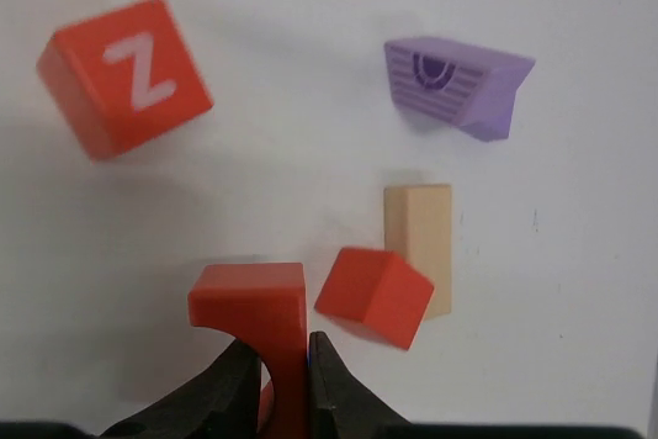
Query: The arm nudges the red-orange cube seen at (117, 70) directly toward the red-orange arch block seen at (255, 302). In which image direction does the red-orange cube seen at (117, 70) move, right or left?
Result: Right.
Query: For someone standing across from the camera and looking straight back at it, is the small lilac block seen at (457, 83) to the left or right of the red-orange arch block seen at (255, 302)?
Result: Left.
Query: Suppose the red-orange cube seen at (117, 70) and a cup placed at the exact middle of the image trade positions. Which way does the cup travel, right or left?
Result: Left.
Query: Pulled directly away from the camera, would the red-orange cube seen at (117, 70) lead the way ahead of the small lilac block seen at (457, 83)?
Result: No.
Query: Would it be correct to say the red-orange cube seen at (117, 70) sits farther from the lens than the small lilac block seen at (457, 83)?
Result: No.
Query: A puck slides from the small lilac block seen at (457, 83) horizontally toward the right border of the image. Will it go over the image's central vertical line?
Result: No.
